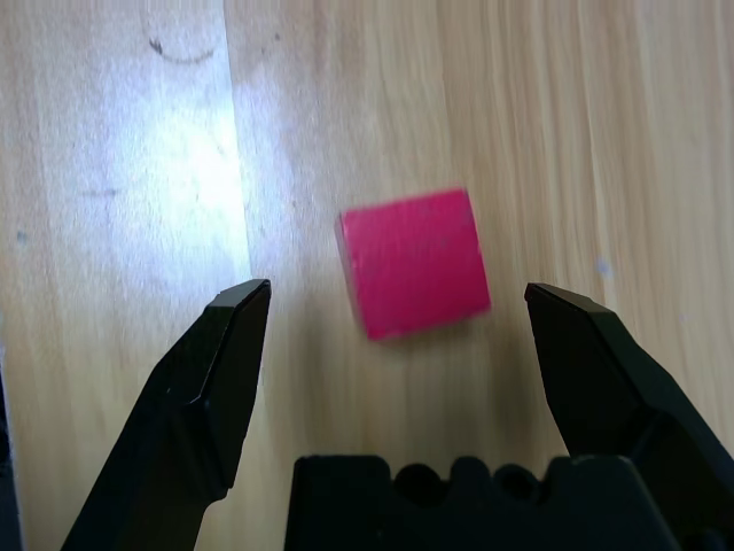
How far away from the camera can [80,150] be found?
162mm

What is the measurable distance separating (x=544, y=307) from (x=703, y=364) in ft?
0.367

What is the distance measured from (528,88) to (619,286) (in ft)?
0.282

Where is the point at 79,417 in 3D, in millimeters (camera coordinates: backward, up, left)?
(-162, -52, 102)

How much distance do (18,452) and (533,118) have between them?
227 mm

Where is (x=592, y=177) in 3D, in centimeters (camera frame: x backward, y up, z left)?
(-17.8, 3.8, -9.1)

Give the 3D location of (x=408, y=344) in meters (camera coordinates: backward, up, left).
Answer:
(-0.173, -0.027, -0.018)

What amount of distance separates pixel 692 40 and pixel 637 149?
50mm

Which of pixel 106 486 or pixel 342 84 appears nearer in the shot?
pixel 106 486

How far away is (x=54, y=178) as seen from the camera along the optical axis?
16.1cm

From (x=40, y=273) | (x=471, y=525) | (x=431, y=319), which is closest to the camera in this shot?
(x=471, y=525)

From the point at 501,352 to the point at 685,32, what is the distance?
149 millimetres

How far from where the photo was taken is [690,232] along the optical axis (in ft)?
0.594

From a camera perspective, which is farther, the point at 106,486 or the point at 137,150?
the point at 137,150

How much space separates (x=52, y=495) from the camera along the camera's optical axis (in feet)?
0.528

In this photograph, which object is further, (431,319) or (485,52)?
(485,52)

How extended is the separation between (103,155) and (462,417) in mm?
165

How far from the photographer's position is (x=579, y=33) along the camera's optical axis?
178mm

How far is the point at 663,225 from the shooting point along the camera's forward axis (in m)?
0.180

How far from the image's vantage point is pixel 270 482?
0.168 m

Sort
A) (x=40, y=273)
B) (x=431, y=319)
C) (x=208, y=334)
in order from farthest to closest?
(x=40, y=273), (x=431, y=319), (x=208, y=334)

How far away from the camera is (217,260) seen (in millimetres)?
166

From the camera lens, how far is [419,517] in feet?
0.182
